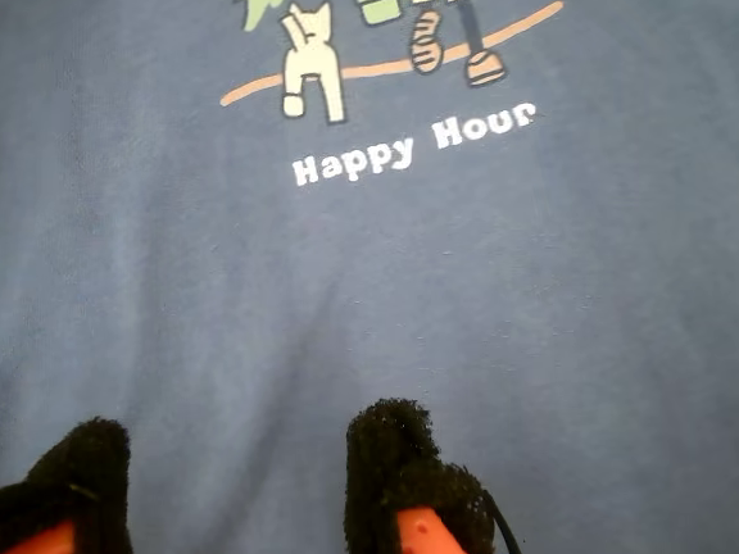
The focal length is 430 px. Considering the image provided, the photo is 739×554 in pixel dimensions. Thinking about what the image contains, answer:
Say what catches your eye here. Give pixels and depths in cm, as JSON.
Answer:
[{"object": "chest", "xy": [463, 300], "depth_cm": 13.0}]

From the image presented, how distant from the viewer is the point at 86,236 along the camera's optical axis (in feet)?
0.460

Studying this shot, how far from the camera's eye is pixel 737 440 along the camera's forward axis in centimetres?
11.8

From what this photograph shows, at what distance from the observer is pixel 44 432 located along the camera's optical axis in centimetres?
12.7

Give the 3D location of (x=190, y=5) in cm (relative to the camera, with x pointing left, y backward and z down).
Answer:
(6.8, -16.0, -10.4)

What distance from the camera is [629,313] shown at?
0.418 feet

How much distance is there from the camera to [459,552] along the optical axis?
74mm

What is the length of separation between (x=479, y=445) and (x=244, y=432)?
0.066 metres

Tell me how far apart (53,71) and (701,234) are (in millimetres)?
228

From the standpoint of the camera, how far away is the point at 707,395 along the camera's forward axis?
0.122 meters

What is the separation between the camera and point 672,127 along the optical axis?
0.142 metres

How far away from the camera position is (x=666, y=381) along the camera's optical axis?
12.3cm

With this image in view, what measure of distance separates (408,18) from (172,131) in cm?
9.0

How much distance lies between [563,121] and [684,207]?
1.66 inches

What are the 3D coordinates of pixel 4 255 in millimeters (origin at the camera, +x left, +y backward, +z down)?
(128, -140, -7)
